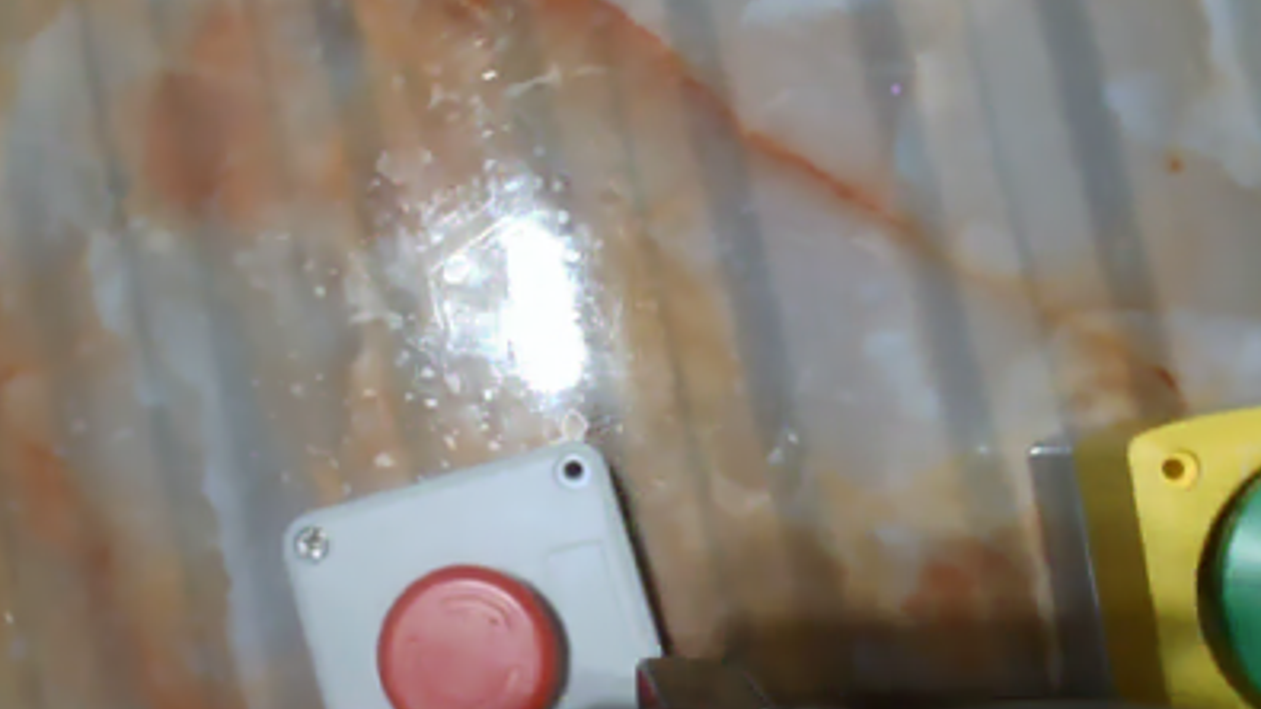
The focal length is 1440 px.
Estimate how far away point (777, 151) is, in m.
0.372
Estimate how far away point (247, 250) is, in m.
0.384
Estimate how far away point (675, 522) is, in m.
0.368
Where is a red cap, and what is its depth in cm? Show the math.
Position in the image: (470, 656)
Endpoints: (382, 669), (560, 630)
Size in pixels = sqrt((560 - 382)^2 + (669 - 630)^2) = 182 px
True size ≈ 3.5 cm
Depth = focal length * true size / size in pixels = 1440 * 3.5 / 182 = 27.7 cm
